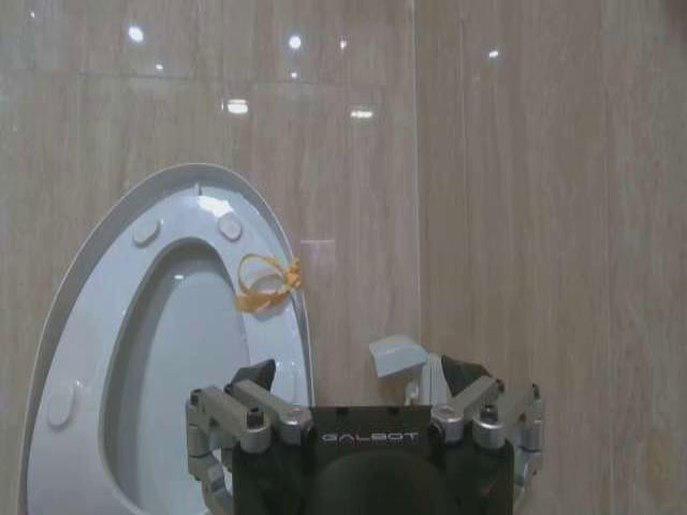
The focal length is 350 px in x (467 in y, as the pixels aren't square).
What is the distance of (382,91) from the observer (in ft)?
2.787

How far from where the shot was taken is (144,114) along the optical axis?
0.768m

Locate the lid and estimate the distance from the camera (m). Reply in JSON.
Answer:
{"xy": [199, 173], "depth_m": 0.527}

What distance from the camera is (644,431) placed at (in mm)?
284

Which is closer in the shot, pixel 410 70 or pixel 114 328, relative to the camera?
pixel 114 328

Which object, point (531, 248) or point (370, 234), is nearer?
point (531, 248)

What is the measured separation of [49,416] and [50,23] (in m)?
0.682

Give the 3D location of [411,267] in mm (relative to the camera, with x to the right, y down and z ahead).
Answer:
(158, 7, 830)

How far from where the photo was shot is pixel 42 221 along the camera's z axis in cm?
72.3

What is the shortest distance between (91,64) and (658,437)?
1025 millimetres

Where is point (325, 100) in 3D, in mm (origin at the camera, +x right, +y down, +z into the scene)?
(-45, -290, 828)

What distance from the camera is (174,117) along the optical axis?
776 millimetres

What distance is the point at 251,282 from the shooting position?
478 mm

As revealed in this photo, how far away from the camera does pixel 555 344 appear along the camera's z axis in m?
0.384

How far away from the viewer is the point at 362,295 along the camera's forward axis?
80.9cm

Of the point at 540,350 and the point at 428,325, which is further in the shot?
the point at 428,325

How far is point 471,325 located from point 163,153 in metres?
0.686

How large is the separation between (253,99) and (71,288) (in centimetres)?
47.5
